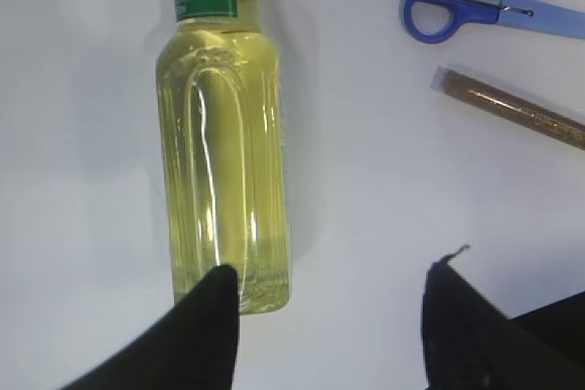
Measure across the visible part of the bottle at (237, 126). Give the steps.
Physical size ≈ 5.8 cm
Edge pixels: (161, 130), (280, 124)
Size in the image = √((280 - 161)² + (130 - 124)²) = 119 px
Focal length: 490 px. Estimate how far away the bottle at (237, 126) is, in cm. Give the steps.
Depth = focal length × physical size / size in the image = 490 × 5.8 / 119 = 23.9 cm
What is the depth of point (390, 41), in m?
0.294
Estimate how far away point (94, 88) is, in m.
0.286
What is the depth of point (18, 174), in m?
0.289
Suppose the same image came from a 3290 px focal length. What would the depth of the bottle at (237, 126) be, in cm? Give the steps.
Depth = focal length × physical size / size in the image = 3290 × 5.8 / 119 = 160.4 cm
